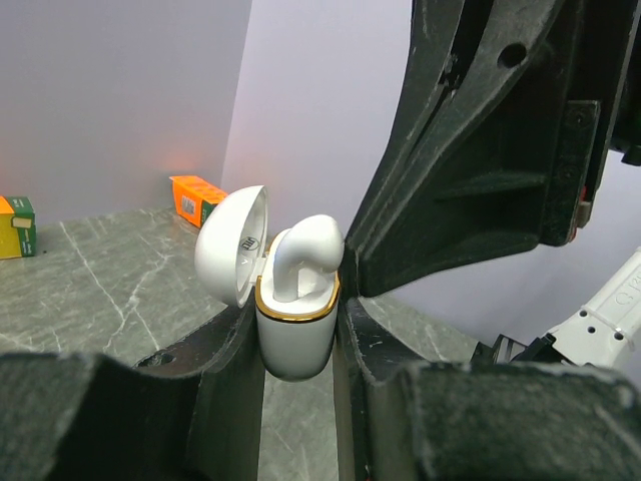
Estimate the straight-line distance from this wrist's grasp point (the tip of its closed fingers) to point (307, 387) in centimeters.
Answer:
37.0

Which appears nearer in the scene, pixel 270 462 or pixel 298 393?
pixel 270 462

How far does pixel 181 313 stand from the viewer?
0.552 m

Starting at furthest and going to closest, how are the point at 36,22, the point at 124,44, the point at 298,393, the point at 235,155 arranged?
the point at 235,155, the point at 124,44, the point at 36,22, the point at 298,393

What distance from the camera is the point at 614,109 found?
0.130 metres

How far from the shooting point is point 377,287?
4.18 inches

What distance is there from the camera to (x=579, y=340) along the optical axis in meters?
0.387

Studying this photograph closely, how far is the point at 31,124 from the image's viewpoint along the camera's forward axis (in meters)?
0.601

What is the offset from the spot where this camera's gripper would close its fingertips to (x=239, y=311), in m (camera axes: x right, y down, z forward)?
(-0.016, 0.001, -0.040)

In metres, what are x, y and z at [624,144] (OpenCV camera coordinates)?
(0.171, -0.055, 0.218)

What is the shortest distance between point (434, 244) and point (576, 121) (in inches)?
2.49

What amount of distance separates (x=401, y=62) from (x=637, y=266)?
0.495 metres

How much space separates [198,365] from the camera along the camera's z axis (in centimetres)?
7.3

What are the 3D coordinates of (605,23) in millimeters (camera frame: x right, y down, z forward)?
(88, -67, 119)

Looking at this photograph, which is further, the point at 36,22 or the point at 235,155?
the point at 235,155

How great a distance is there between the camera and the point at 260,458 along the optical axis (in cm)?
38.0

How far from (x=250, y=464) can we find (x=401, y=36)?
2.423 feet

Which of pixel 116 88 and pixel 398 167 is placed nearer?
pixel 398 167

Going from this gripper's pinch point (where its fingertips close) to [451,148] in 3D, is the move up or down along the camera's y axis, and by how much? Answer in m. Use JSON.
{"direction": "up", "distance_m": 0.044}

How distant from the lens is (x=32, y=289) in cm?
51.7

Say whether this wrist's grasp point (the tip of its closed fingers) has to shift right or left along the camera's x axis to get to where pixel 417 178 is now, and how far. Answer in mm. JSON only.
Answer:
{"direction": "right", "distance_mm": 33}

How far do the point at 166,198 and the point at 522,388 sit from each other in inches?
36.32

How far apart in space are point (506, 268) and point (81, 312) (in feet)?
2.172

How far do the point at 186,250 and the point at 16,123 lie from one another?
12.50 inches

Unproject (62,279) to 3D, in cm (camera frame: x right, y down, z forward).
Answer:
(-36.5, 5.1, 55.2)

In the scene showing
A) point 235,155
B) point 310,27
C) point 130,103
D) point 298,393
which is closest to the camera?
point 298,393

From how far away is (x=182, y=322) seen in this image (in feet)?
1.756
